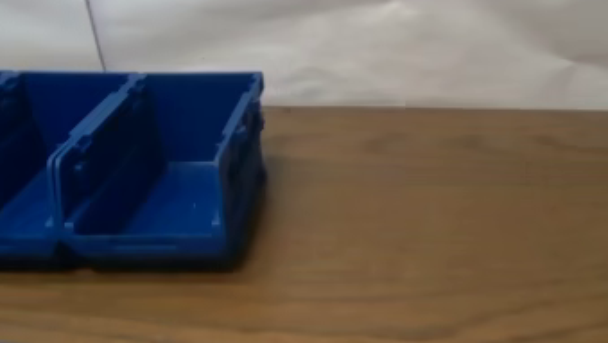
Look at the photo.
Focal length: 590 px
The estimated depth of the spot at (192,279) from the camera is 39 centimeters.
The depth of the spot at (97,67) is 63 centimeters.
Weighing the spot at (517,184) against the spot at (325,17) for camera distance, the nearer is the spot at (517,184).
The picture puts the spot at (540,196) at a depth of 45 centimeters.
